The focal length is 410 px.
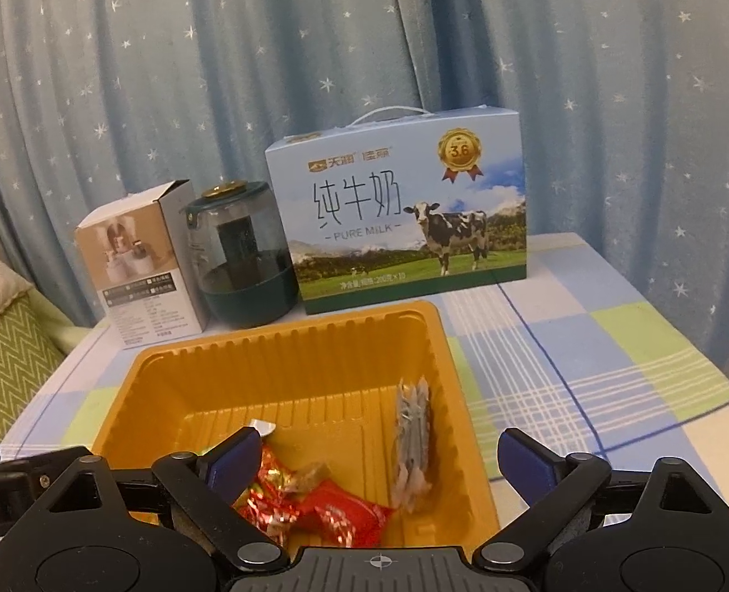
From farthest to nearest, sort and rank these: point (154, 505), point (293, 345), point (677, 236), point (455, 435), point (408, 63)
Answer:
point (677, 236) → point (408, 63) → point (293, 345) → point (455, 435) → point (154, 505)

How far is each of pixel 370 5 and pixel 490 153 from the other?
0.963 feet

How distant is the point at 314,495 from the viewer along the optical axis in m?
0.242

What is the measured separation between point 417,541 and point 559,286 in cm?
35.0

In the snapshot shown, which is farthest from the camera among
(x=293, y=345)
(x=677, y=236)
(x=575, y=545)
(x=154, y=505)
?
(x=677, y=236)

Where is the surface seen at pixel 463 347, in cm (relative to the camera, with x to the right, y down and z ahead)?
(9.6, 4.9, 39.4)

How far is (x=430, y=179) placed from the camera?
1.413 feet

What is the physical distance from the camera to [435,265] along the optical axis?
476mm

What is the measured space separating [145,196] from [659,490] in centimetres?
54.7

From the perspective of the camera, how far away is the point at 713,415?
0.793 ft

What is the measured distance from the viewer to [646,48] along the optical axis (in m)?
0.439

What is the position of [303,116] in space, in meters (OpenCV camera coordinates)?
(-0.113, -0.331, 0.713)

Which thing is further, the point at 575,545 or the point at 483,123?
the point at 483,123

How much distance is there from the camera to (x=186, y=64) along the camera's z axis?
2.164 feet

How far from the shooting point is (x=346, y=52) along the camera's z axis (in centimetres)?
52.6

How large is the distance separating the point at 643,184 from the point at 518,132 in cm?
31.2

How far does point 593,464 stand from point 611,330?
35.0 centimetres

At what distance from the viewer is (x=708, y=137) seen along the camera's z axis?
460mm

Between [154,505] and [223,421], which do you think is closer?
[154,505]

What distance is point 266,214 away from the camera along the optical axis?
457 millimetres

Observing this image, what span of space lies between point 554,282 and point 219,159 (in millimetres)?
630

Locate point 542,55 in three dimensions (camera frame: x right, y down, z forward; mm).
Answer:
(259, -367, 506)

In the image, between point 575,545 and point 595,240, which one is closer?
point 575,545
